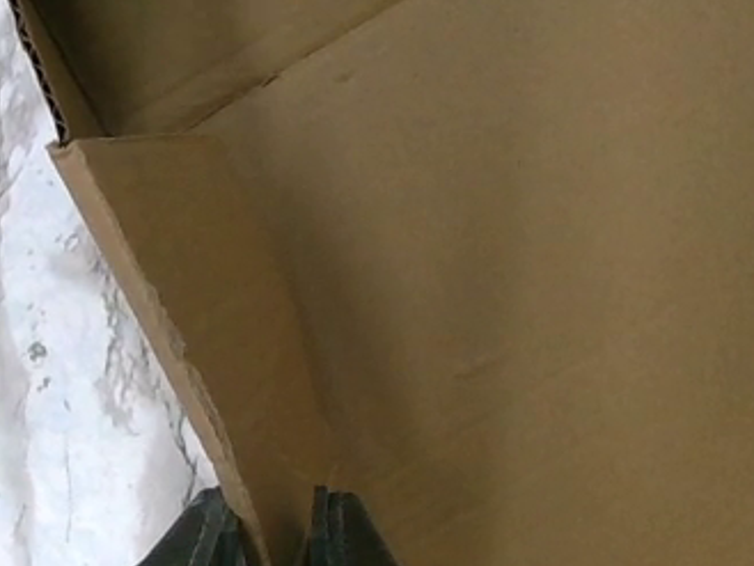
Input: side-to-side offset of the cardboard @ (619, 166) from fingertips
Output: Looks like 6.8 cm right.
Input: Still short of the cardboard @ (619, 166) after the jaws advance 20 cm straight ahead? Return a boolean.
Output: False
